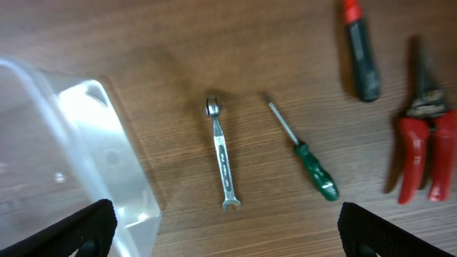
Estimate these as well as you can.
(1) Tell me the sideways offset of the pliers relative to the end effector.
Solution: 20.2 centimetres right to line up with the pliers.
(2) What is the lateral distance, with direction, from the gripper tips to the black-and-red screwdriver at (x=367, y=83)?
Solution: Best guess: 13.0 centimetres right.
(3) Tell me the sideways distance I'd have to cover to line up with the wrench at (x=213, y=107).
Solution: Approximately 1.2 centimetres left.
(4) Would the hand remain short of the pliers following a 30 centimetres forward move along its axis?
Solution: no
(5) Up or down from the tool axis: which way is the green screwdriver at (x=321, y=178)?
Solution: The gripper should go down.
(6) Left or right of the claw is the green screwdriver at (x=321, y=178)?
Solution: Right, no doubt.
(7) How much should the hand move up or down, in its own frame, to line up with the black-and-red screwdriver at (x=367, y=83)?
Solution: It's 2.0 centimetres up.
